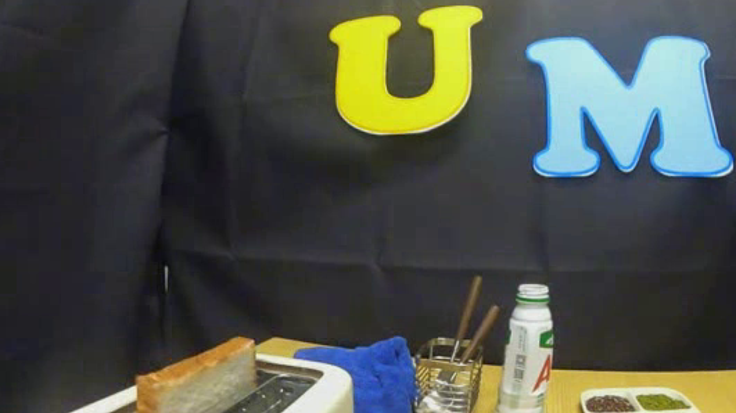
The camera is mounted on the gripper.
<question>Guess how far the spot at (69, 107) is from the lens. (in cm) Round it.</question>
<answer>approximately 77 cm</answer>
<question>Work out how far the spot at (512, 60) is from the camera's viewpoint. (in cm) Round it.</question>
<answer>approximately 74 cm</answer>
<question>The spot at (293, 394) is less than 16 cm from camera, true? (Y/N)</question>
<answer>N</answer>
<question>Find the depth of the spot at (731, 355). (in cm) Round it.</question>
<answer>approximately 55 cm</answer>
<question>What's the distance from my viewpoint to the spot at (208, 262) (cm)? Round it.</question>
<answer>approximately 93 cm</answer>
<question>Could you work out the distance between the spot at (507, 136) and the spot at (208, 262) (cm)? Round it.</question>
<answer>approximately 67 cm</answer>
